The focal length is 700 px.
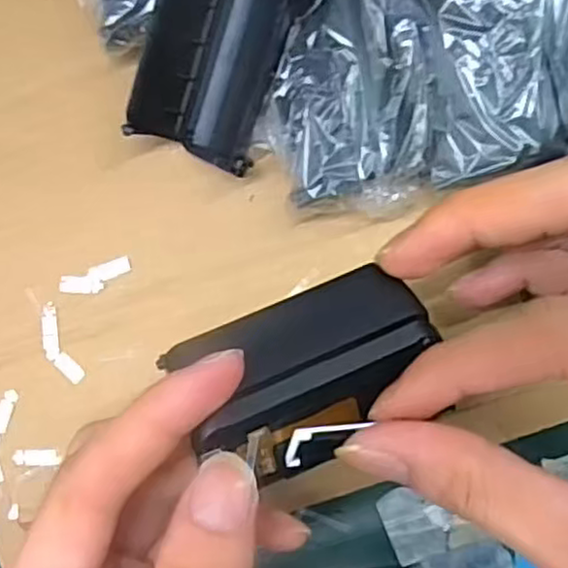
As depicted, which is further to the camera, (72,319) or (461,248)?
(72,319)

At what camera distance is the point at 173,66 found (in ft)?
0.821

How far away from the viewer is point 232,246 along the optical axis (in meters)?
0.258

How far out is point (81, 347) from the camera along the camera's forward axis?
26.1 cm

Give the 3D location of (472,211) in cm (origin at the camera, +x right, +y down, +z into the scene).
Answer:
(4.5, -1.7, 17.6)

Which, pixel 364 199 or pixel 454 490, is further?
pixel 364 199

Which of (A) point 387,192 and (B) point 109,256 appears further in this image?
(B) point 109,256

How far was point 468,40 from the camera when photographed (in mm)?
235

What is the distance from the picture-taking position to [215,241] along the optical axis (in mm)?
259

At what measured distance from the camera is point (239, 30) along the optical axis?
0.817 feet

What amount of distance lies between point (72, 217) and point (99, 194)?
0.046 ft

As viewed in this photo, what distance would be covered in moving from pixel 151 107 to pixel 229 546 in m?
0.158

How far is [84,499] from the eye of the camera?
0.151 m

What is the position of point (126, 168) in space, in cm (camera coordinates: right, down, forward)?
(-5.9, -4.3, 26.5)

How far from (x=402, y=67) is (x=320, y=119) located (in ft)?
0.105

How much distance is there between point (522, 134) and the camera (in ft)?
0.765

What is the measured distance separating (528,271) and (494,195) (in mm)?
46

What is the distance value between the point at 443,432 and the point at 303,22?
149mm

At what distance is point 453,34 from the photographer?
0.235 meters

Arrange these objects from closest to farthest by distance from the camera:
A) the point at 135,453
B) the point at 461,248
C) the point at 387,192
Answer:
the point at 135,453, the point at 461,248, the point at 387,192

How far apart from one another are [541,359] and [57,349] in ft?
0.587

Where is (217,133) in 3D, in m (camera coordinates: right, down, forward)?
(-0.024, -0.054, 0.258)

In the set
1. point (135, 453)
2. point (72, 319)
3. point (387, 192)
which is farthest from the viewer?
point (72, 319)
